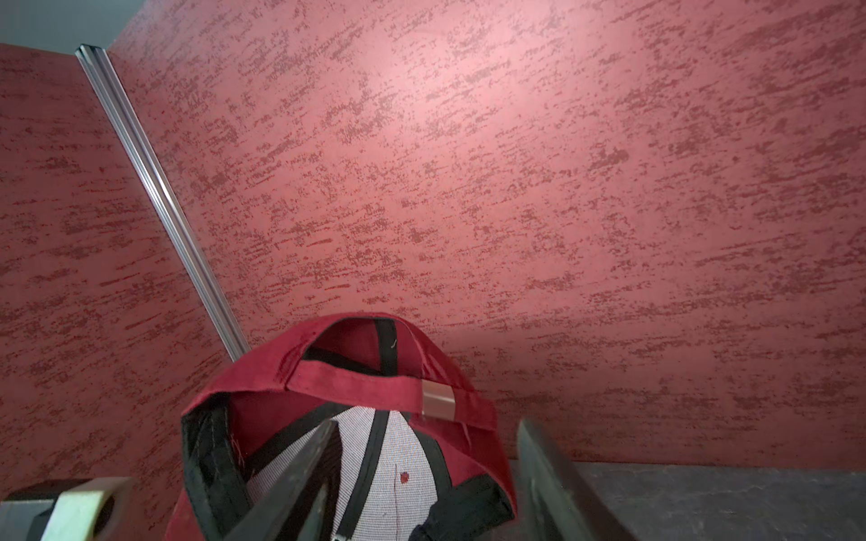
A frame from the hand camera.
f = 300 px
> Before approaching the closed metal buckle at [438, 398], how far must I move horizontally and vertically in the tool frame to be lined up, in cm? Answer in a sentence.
Aligning the claw with the closed metal buckle at [438, 398] in the end effector's frame takes 0.1 centimeters to the right and 5.4 centimeters down.
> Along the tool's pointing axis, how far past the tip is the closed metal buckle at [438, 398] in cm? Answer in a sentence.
Projected onto the approach axis, the distance from the fingertips to the closed metal buckle at [438, 398] comes to 6.2 centimeters.
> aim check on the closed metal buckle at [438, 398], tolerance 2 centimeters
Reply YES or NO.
NO
